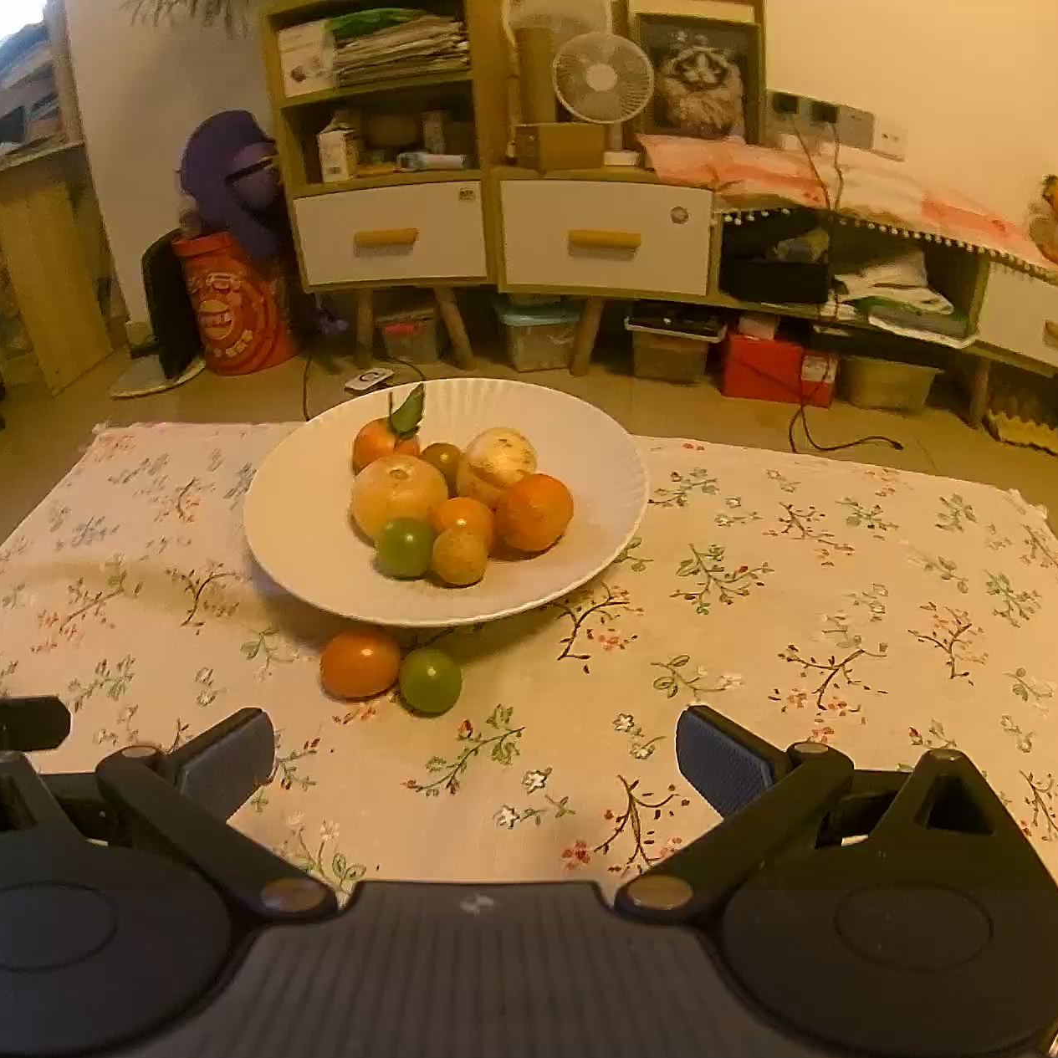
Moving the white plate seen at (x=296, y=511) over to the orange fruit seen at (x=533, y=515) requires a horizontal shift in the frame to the right.
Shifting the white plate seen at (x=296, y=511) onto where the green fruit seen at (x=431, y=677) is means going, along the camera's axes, 78 mm right, 76 mm down and 72 mm back.
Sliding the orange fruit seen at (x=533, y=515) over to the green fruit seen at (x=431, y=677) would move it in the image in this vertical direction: down.
